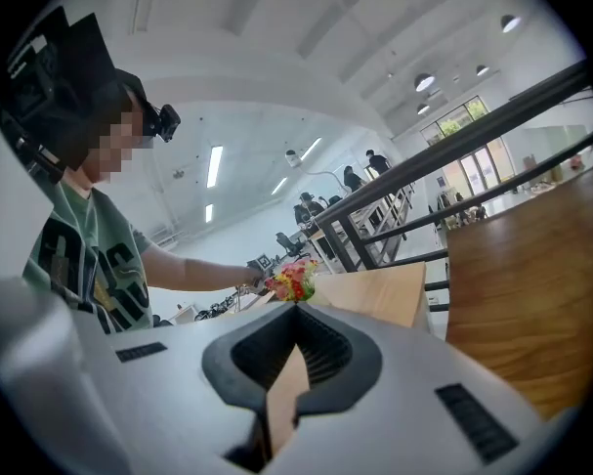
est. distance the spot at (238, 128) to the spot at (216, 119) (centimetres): 68
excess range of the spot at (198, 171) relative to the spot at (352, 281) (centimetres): 277
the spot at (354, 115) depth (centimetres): 220
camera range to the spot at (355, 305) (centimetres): 41
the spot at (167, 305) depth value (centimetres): 397
